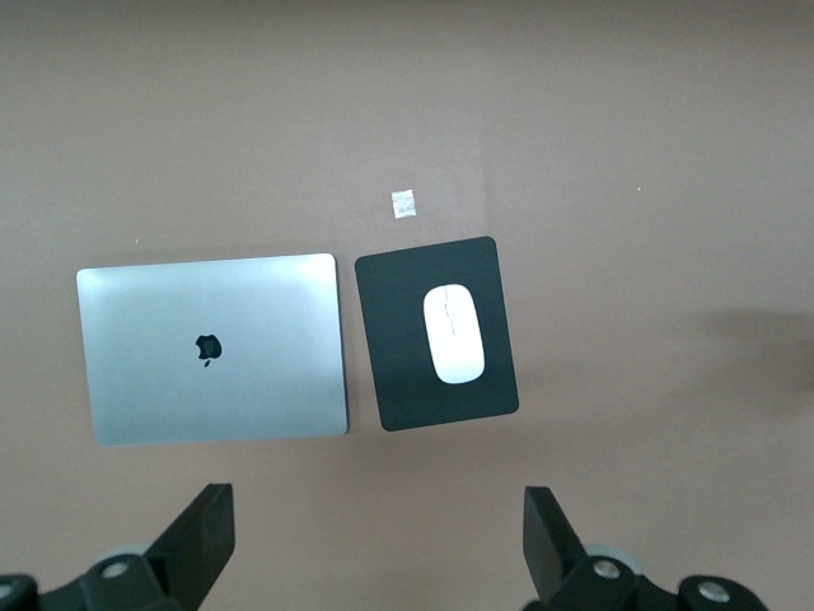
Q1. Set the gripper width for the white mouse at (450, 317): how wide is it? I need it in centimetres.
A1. 5.8 cm.

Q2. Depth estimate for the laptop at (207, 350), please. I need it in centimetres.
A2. 57.0 cm.

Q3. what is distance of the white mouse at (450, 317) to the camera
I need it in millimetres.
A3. 568 mm.

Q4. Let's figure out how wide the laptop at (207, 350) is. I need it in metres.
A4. 0.211 m.

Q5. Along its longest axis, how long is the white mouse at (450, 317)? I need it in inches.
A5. 4.5 in.

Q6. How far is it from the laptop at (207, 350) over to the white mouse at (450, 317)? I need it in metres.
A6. 0.284 m.

